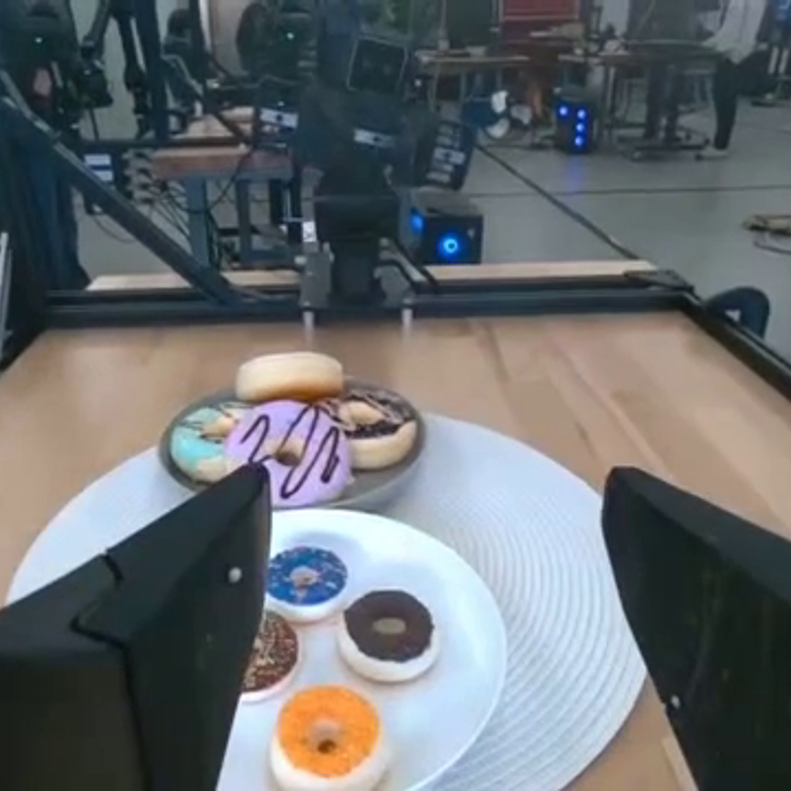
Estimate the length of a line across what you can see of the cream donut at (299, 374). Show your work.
Actual size: about 7.9 cm
Edge pixels: (238, 376), (343, 376)
Size in the image = 343 - 238 = 105 px
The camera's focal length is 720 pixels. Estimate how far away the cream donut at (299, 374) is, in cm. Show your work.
Distance from the camera = focal length * actual size / size in the image = 720 * 7.9 / 105 = 54.2 cm
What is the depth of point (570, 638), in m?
0.370
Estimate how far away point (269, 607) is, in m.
0.371
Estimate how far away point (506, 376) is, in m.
0.655
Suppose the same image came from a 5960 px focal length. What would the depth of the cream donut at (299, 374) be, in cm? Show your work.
Distance from the camera = focal length * actual size / size in the image = 5960 * 7.9 / 105 = 448.4 cm
